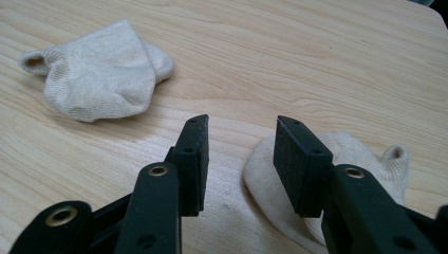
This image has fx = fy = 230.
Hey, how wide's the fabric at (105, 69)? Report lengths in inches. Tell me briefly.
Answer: The physical width of the fabric at (105, 69) comes out to 4 inches.
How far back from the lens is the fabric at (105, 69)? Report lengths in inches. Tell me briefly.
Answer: From the viewpoint of this photo, the fabric at (105, 69) is 6 inches away.
